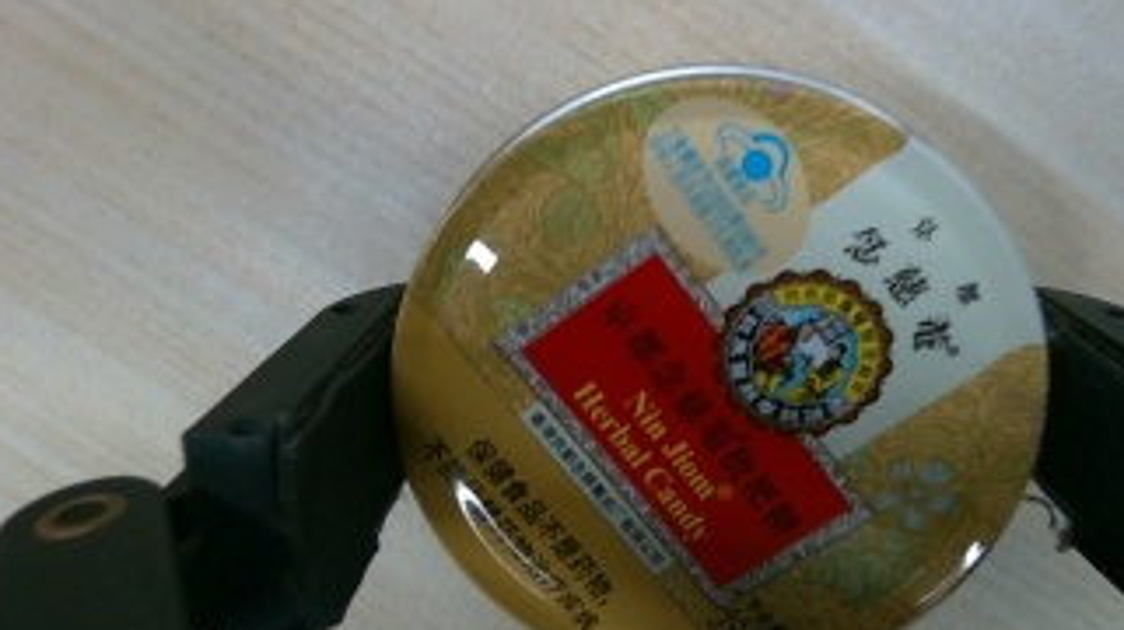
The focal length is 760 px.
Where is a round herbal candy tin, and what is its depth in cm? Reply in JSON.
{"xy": [723, 337], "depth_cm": 6.8}
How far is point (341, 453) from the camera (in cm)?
6.9
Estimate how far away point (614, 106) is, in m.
0.07
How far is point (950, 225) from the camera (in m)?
0.07
